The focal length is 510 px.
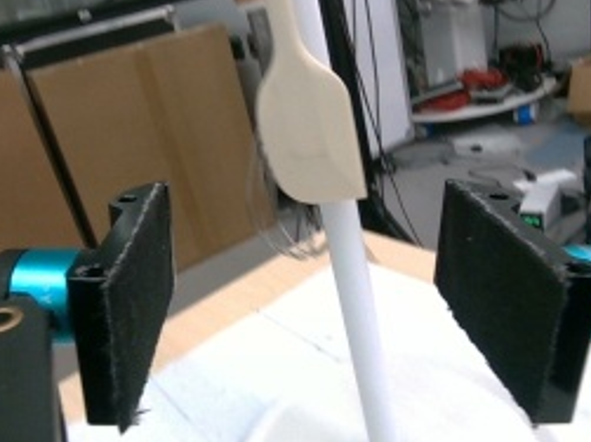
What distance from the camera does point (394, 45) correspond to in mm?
2494

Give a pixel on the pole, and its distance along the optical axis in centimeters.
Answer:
(359, 316), 28.3 centimeters

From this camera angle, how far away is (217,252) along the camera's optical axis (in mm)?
2142

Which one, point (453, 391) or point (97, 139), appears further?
point (97, 139)

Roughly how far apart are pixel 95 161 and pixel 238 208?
24.80 inches

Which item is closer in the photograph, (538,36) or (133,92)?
(133,92)

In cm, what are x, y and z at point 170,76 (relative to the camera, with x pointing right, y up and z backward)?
(-46.7, 54.0, -185.6)

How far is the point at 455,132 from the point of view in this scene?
2.836 m

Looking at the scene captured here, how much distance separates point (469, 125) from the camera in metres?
2.887

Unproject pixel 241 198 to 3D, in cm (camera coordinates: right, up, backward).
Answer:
(-23.1, 9.5, -213.9)

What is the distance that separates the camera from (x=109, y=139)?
1.769 meters

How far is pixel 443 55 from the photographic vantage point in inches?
115.10

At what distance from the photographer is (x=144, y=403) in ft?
1.490

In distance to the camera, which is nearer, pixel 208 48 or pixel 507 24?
pixel 208 48

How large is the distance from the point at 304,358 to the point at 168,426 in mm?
130

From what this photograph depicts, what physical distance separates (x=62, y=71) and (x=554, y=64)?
8.946 ft

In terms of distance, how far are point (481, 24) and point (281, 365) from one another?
2968mm

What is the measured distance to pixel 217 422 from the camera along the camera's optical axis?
0.415 metres
